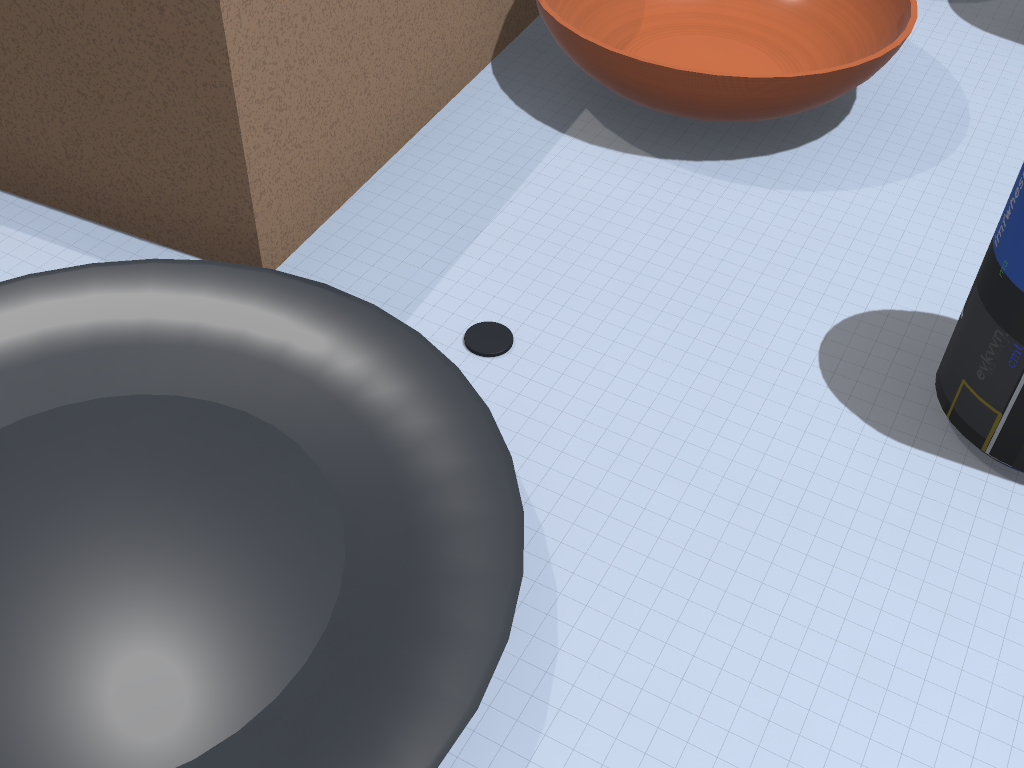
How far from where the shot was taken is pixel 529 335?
0.417 metres

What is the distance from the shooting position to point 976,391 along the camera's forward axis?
365 mm

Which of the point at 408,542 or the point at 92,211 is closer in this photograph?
the point at 408,542

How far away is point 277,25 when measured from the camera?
1.276 feet

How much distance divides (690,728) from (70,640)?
17.7cm

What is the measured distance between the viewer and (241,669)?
305mm

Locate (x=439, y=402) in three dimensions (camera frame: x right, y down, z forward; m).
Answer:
(-0.024, 0.006, 0.363)

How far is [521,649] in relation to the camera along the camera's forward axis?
31.7 cm

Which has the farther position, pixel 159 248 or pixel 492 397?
pixel 159 248

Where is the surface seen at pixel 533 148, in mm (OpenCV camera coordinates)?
(10, -111, 513)

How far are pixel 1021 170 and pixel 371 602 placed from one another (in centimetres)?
23.8

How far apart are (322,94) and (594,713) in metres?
0.262

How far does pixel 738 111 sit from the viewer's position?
490mm

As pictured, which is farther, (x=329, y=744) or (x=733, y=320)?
(x=733, y=320)

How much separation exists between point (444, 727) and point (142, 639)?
0.316 ft

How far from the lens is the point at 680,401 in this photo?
1.291ft

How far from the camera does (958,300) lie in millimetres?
440
